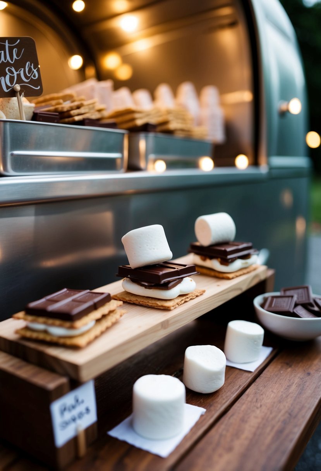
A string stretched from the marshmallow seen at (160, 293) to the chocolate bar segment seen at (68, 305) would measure 2.9 inches.
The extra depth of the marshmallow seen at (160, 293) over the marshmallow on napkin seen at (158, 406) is 2.4 inches.
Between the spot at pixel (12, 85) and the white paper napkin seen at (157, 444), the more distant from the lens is the spot at pixel (12, 85).
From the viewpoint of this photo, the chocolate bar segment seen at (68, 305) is 13.9 inches away.
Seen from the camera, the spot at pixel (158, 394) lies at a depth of 13.7 inches.
